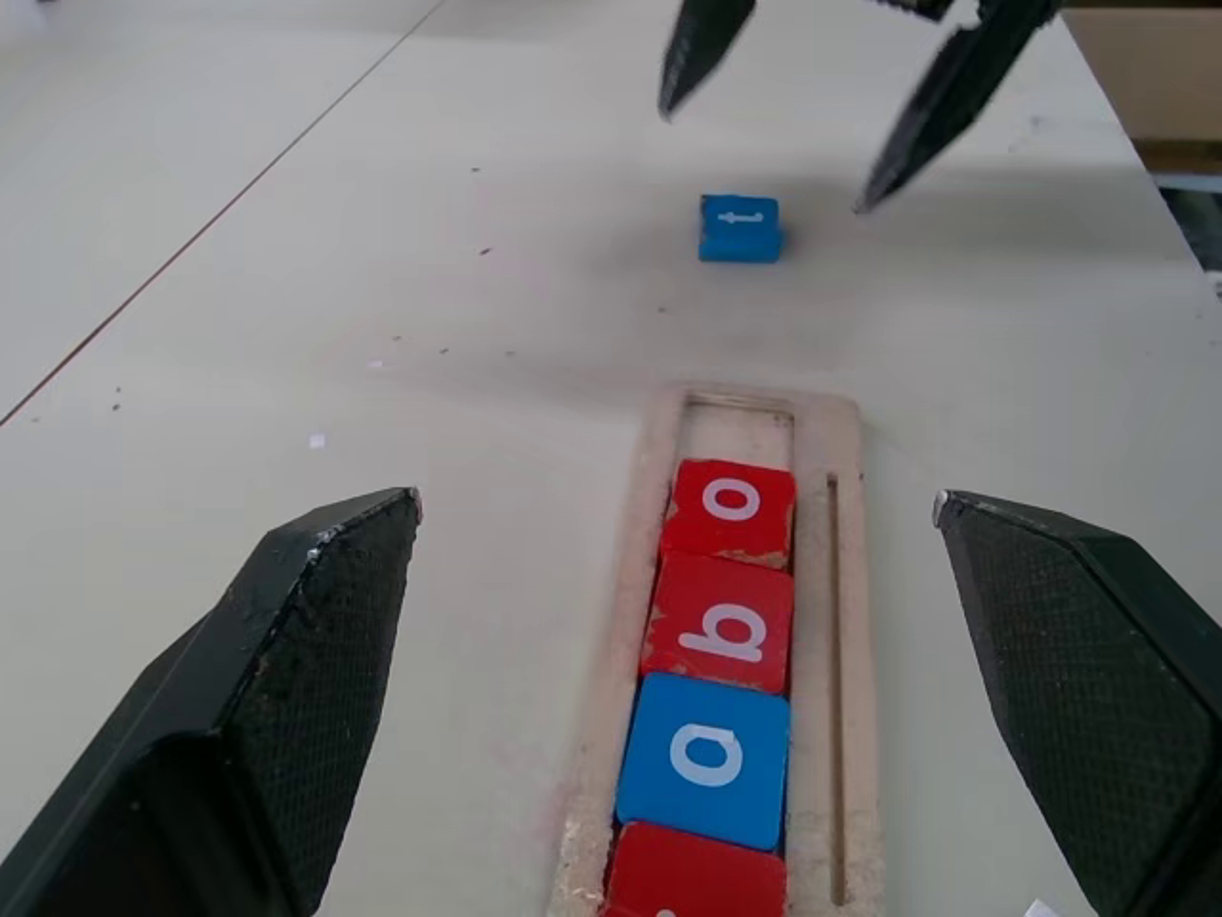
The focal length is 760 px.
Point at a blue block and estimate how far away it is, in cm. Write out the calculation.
Pixel: (707, 755)
Endpoints: (628, 744), (784, 775)
Span in pixels = sqrt((784 - 628)**2 + (775 - 744)**2) = 159 px
True span ~ 3.1 cm
Distance = focal length * true span / span in pixels = 760 * 3.1 / 159 = 14.8 cm
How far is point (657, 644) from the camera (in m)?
0.165
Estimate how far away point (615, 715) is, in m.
0.158
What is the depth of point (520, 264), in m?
0.270
